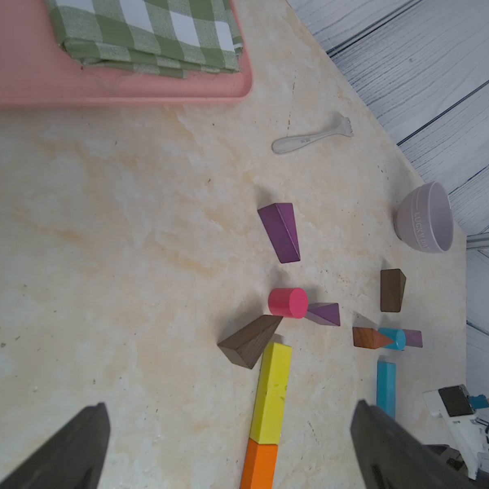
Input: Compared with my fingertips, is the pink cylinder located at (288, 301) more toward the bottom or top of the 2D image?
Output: Top
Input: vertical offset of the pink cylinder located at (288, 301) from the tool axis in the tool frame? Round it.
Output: Down 0.07 metres
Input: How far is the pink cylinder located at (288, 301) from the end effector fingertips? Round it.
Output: Approximately 0.19 metres
